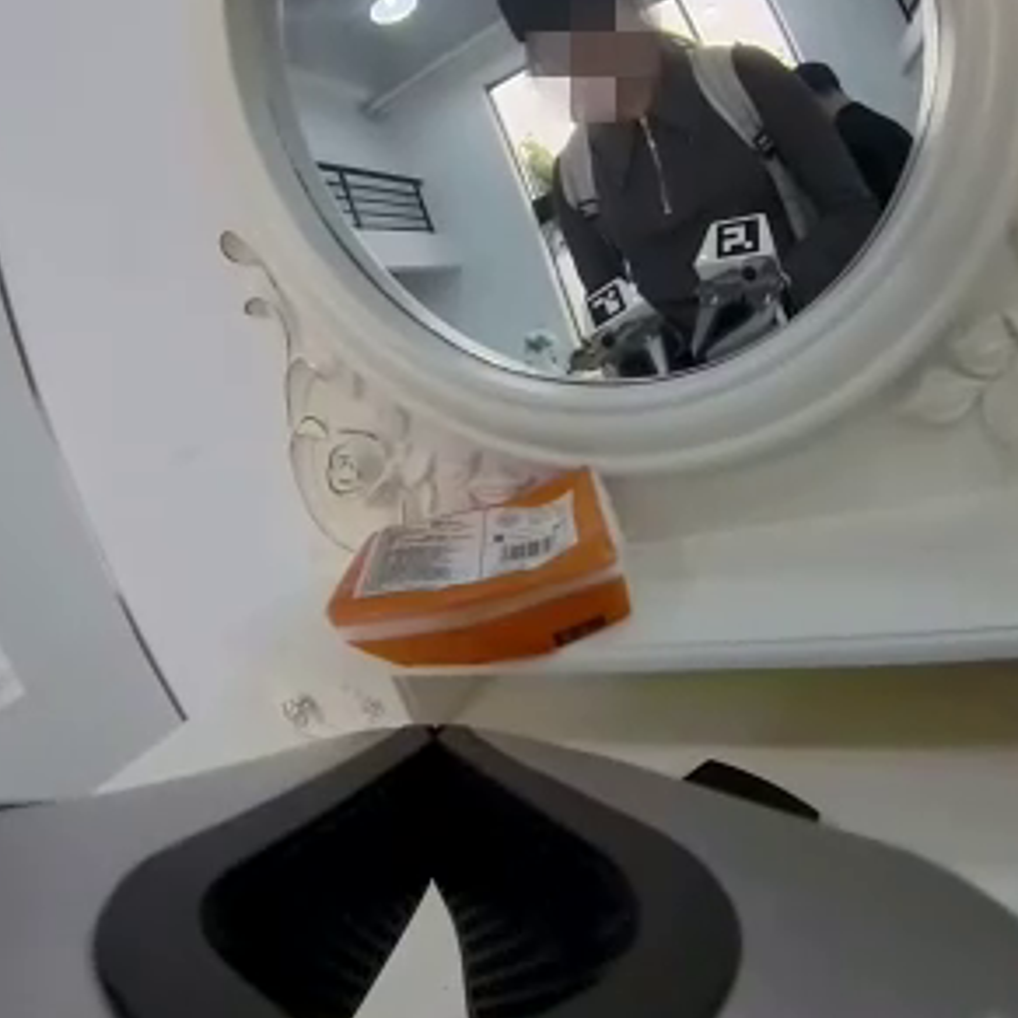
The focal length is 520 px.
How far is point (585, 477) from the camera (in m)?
0.294
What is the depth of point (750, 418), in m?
0.254
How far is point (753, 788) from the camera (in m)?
0.199
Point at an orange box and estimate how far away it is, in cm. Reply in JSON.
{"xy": [522, 578], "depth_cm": 24.4}
